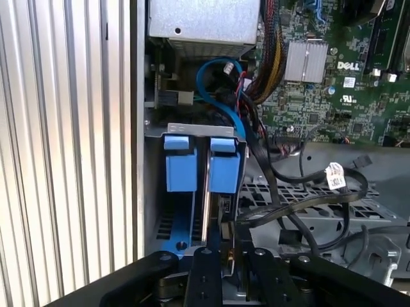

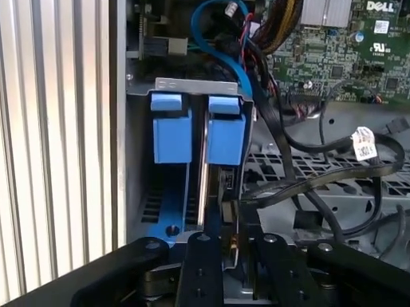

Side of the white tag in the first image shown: right.
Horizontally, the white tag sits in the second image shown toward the right.
